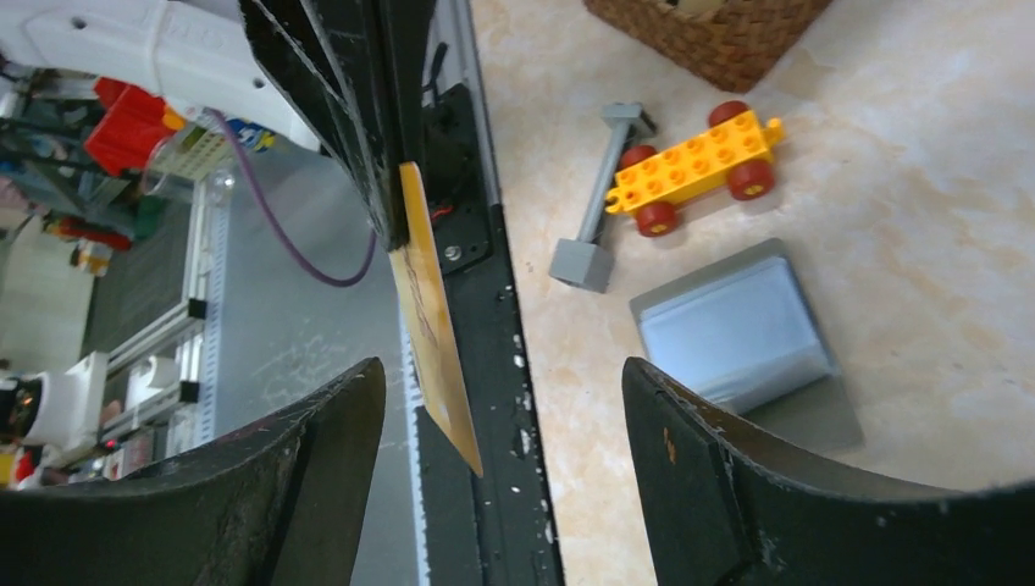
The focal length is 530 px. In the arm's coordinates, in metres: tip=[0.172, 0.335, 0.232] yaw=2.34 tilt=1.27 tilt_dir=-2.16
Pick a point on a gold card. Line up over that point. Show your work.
Gold card: pixel (415, 259)
Spot straight below the gripper: (708, 430)
Error right in the image ~ -0.015 m
Error up in the image ~ 0.029 m
Image right, in the arm's axes = (cos(yaw), sin(yaw)) = (cos(2.34), sin(2.34)) = (-0.696, 0.718)
Image up, in the arm's axes = (-sin(yaw), cos(yaw)) = (-0.718, -0.696)
Move = error right * image right + error up * image up = -0.015 * (-0.696, 0.718) + 0.029 * (-0.718, -0.696) = (-0.010, -0.031) m
New position = tip + move = (0.172, 0.335) + (-0.010, -0.031) = (0.162, 0.304) m
Length of the move = sqrt((-0.010)**2 + (-0.031)**2) = 0.033 m
Lined up before the move (within 0.02 m)? 0.033 >= 0.02, so no
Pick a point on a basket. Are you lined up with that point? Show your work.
Basket: pixel (728, 43)
Spot straight below the gripper: (708, 430)
Error right in the image ~ 0.054 m
Error up in the image ~ 0.222 m
Image right, in the arm's axes = (cos(yaw), sin(yaw)) = (cos(2.34), sin(2.34)) = (-0.696, 0.718)
Image up, in the arm's axes = (-sin(yaw), cos(yaw)) = (-0.718, -0.696)
Move = error right * image right + error up * image up = 0.054 * (-0.696, 0.718) + 0.222 * (-0.718, -0.696) = (-0.197, -0.116) m
New position = tip + move = (0.172, 0.335) + (-0.197, -0.116) = (-0.025, 0.219) m
Length of the move = sqrt((-0.197)**2 + (-0.116)**2) = 0.229 m
Lined up (within 0.02 m)? 0.229 >= 0.02, so no
